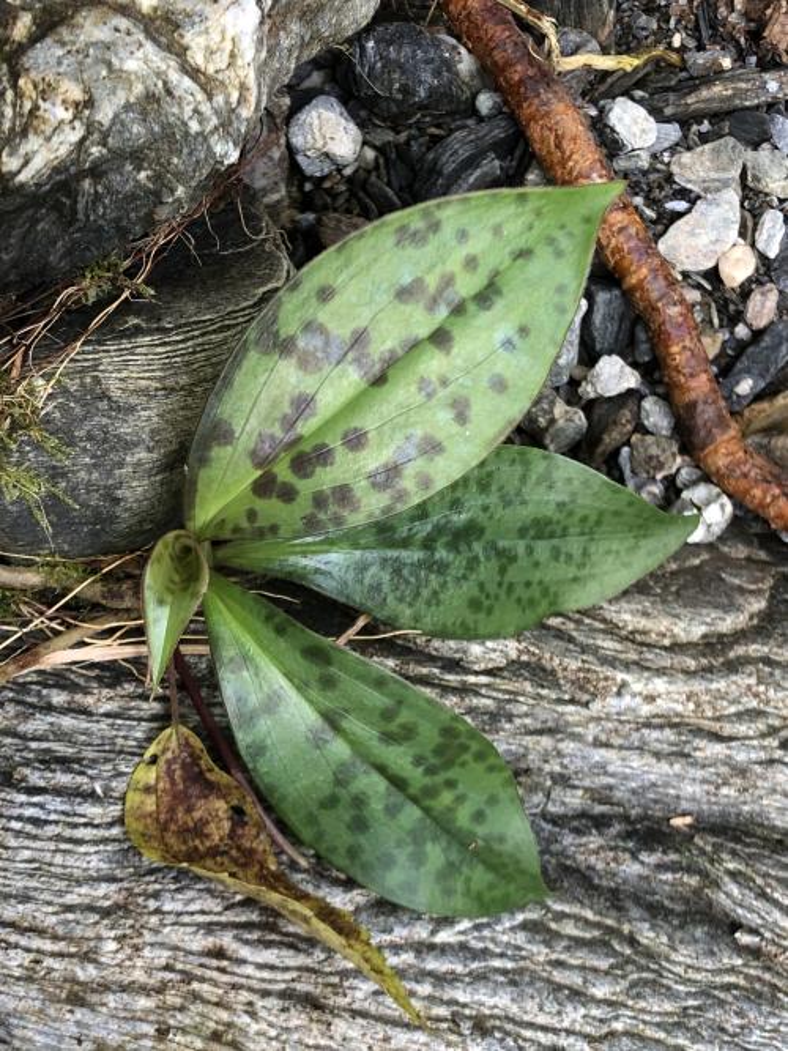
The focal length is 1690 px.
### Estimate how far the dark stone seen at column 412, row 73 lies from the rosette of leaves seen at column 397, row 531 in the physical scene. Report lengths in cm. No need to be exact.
10 cm

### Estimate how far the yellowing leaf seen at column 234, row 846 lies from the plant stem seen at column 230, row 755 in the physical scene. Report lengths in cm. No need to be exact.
2 cm

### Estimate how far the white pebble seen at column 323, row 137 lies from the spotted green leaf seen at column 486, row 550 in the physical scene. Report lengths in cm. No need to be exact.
10 cm

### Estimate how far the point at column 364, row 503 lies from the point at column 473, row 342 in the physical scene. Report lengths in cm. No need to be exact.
4 cm

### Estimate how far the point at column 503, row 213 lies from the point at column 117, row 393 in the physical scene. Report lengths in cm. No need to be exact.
8 cm

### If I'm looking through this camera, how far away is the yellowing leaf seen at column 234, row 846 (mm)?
306 mm

